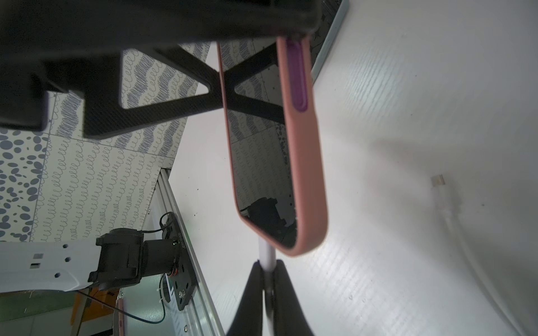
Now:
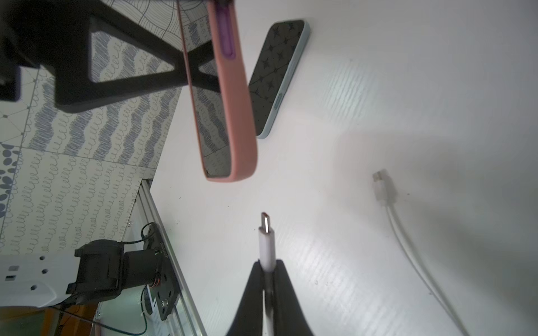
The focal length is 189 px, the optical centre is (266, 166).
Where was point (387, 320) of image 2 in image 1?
out of view
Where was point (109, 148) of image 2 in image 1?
[130, 137]
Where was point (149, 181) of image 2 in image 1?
[167, 170]
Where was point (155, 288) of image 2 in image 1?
[173, 277]
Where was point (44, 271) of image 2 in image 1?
[67, 259]
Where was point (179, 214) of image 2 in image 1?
[197, 206]
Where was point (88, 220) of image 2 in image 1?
[111, 206]
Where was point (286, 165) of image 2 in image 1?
hidden
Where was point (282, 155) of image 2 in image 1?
hidden
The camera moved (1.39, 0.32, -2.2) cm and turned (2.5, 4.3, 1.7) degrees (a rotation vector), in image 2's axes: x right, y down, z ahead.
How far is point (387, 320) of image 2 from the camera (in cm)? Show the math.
In image 1: out of view, so can't triangulate
Estimated depth ≈ 13.9 cm
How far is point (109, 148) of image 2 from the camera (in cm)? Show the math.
In image 1: (130, 137)
Lens distortion: small
Without the rotation = (130, 137) rotated by (-2.5, -4.3, -1.7) degrees = (107, 148)
Disparity in x = 107 - 109 = -2 px, too small to triangulate
Estimated depth ≈ 54.1 cm
